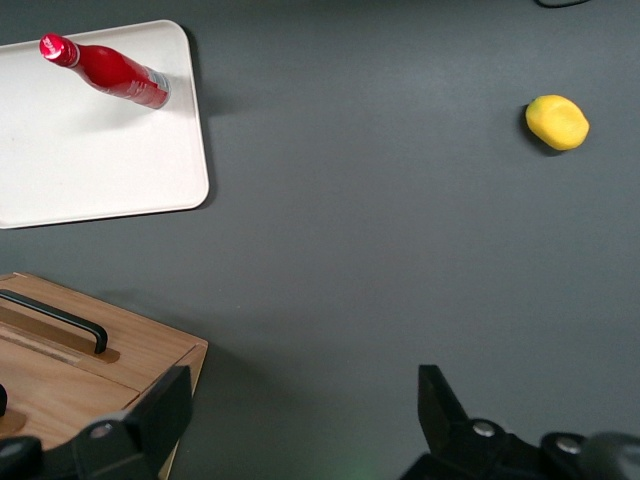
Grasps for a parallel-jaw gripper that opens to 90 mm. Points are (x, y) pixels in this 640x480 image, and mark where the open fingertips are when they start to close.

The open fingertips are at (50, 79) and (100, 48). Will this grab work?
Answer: Yes

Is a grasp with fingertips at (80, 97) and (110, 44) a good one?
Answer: No

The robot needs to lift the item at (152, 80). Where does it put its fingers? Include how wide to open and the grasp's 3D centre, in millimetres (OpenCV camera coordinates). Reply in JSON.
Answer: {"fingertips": [[74, 25], [82, 84]], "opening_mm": 58, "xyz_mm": [-255, -192, 396]}

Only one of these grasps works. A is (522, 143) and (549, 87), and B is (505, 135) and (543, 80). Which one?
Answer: A

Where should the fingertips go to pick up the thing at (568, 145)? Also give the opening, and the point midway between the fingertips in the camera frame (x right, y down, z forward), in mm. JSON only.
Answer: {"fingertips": [[531, 150], [570, 97]], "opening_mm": 84, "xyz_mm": [303, -156, 511]}

